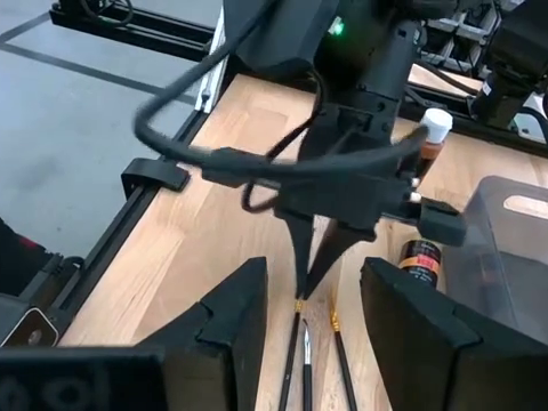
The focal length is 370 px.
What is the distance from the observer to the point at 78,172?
4.926 feet

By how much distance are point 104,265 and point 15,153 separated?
155.7 cm

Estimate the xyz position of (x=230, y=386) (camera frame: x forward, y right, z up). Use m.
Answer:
(0.061, -0.007, -0.030)

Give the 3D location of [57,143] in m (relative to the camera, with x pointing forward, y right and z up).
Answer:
(1.598, -0.929, 0.267)

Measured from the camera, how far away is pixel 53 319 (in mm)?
252

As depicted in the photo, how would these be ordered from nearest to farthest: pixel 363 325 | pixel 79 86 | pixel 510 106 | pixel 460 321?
1. pixel 460 321
2. pixel 363 325
3. pixel 510 106
4. pixel 79 86

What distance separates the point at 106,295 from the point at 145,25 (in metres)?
0.427

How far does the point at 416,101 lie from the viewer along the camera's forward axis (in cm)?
50.5

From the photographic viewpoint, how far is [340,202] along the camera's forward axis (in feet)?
0.671

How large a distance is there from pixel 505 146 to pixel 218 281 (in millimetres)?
439

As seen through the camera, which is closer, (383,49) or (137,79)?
(383,49)

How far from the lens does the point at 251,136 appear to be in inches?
17.17

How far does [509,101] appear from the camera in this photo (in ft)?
1.546

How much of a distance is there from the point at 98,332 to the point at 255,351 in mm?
222

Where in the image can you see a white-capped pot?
(435, 120)

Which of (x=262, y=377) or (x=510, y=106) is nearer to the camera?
(x=262, y=377)

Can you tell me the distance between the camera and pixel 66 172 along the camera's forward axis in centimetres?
149.2

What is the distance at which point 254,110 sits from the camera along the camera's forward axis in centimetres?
47.3
